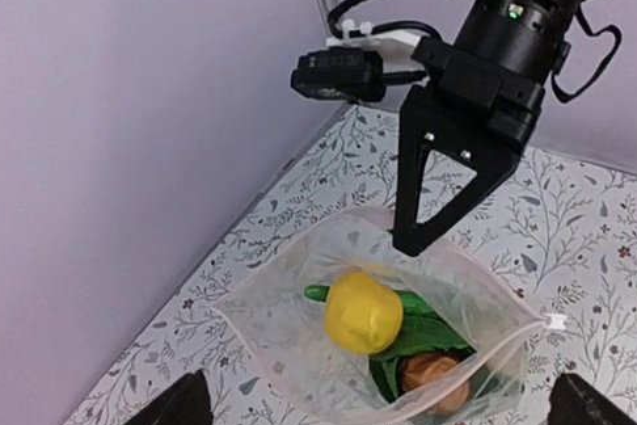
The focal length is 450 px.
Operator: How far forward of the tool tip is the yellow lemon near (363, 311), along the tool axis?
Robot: around 8.0 in
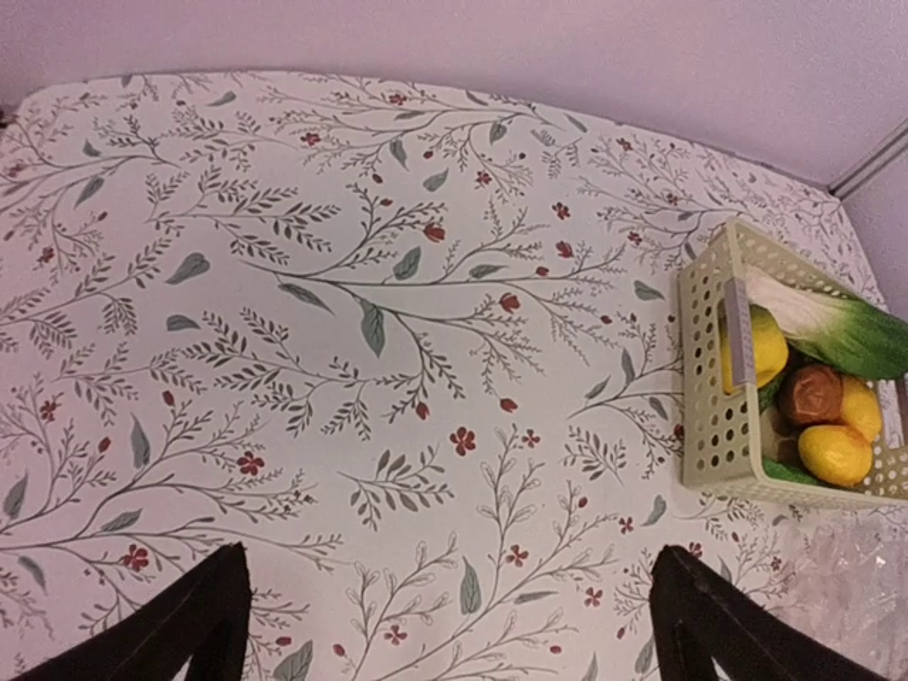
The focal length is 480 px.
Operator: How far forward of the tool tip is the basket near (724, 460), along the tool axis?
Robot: around 6.1 in
